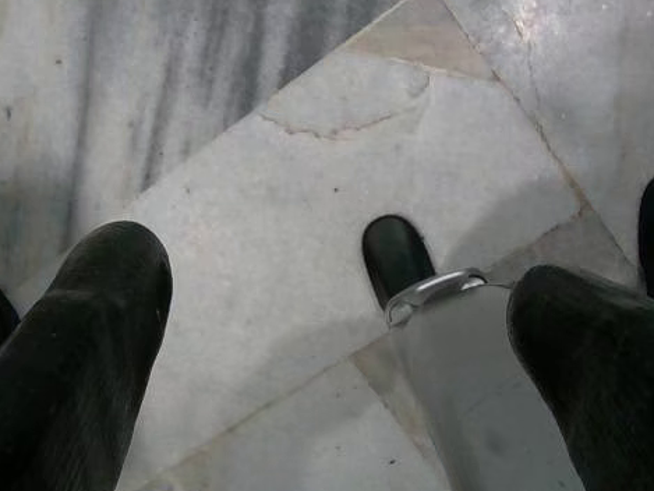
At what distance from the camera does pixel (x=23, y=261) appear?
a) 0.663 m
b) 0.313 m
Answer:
a
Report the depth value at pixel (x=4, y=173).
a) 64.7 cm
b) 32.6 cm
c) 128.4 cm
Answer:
a
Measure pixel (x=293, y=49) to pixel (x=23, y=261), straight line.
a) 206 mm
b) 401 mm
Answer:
b
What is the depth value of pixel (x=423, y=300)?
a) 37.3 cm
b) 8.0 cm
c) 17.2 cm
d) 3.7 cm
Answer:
a
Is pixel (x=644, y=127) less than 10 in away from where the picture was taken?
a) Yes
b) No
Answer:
b
